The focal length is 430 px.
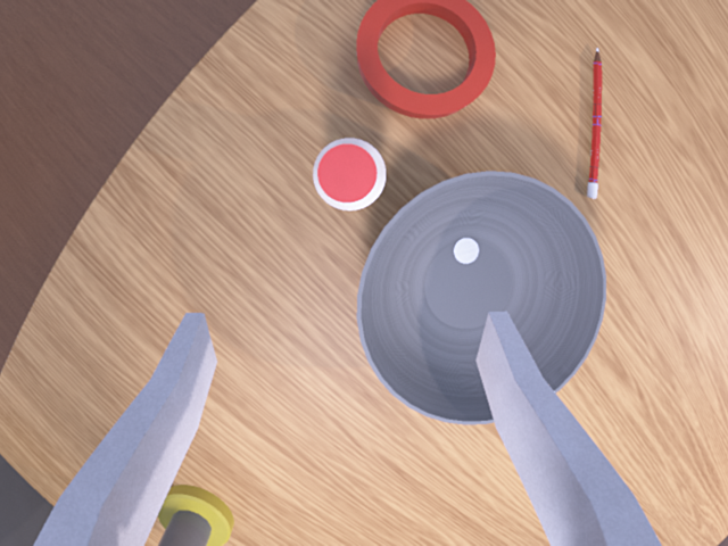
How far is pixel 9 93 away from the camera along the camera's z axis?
1098 mm

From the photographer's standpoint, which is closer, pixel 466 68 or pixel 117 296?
pixel 466 68

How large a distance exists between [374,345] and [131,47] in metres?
1.325

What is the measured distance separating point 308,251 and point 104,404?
28.1 cm

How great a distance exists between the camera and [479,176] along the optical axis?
268 mm

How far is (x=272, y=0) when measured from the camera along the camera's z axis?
30.1 cm

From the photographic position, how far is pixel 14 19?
1031 millimetres

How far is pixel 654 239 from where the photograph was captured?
34.7cm

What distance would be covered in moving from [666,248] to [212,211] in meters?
0.424

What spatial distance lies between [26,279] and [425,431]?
158.3 cm

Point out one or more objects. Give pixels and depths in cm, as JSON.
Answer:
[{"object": "bowl", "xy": [454, 298], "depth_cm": 35.3}, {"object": "coin", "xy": [465, 250], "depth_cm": 34.2}, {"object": "pencil", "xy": [596, 127], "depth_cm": 31.7}, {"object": "bottle", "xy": [349, 174], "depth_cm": 21.0}]

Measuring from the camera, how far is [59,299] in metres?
0.356

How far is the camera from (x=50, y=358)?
0.371 metres

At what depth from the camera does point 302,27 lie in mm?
307

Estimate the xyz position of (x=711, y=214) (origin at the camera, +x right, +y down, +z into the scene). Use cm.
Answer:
(36.2, -6.0, 34.1)

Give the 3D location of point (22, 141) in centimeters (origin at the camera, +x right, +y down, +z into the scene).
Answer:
(-122.2, -47.7, 114.2)
